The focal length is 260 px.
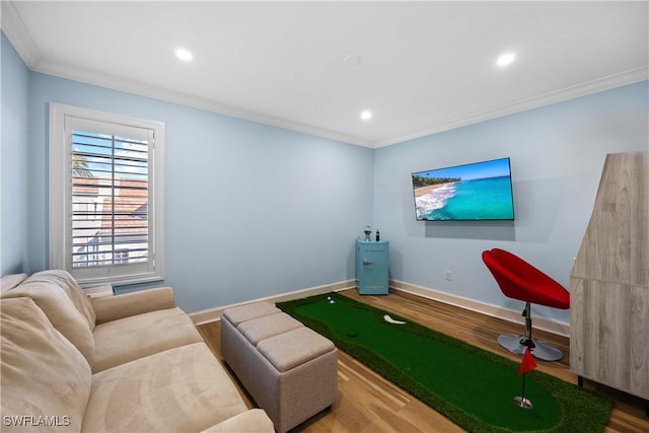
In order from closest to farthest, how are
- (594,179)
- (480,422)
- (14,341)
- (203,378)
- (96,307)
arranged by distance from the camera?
(14,341) < (203,378) < (480,422) < (96,307) < (594,179)

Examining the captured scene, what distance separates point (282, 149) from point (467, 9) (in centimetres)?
253

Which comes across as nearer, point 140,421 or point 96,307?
point 140,421

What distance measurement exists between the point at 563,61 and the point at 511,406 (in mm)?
2744

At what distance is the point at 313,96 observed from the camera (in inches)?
114

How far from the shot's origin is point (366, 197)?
4.69 meters

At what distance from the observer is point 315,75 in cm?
244

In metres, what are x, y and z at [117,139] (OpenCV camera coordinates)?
(-2.03, -0.75, 2.51)

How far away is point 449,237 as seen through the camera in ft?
12.1

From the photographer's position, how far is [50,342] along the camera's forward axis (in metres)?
1.07

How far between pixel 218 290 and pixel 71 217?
1.56 meters

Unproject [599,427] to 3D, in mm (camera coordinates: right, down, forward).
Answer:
(1670, 1280, 1558)

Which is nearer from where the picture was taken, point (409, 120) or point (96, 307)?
point (96, 307)

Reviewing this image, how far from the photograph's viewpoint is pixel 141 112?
264 centimetres

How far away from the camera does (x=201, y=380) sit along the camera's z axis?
1.29 meters

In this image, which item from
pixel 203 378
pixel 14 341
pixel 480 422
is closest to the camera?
pixel 14 341

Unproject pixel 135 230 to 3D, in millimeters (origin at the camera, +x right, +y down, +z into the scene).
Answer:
(-1921, 144, 2607)

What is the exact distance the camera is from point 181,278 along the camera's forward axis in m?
2.87

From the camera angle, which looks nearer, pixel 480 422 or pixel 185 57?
pixel 480 422

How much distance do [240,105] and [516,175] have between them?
3422mm

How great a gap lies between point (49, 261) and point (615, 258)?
14.6 feet

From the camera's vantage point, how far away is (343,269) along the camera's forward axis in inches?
173

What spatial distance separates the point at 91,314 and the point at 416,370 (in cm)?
254
